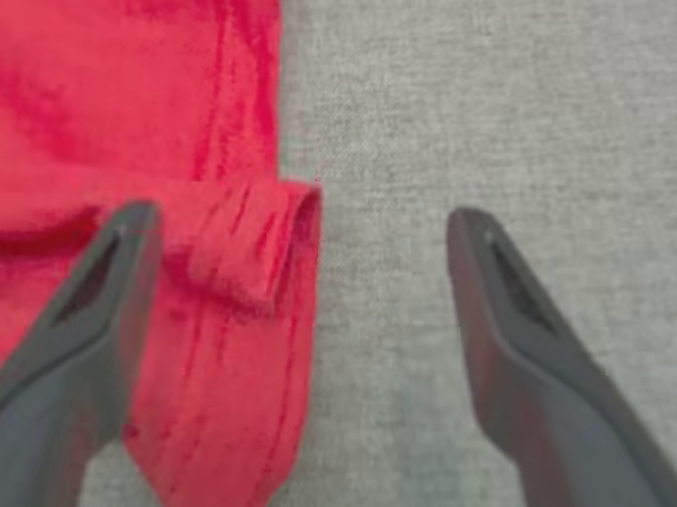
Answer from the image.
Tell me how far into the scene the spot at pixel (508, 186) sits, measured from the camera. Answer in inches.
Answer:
6.2 in
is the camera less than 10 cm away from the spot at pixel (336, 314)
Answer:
no
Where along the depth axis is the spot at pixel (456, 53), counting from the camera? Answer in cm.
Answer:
17.1 cm
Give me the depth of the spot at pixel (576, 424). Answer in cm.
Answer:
7.7 cm
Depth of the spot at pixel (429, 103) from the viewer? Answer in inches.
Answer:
6.5 in
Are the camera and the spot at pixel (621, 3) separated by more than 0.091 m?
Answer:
yes
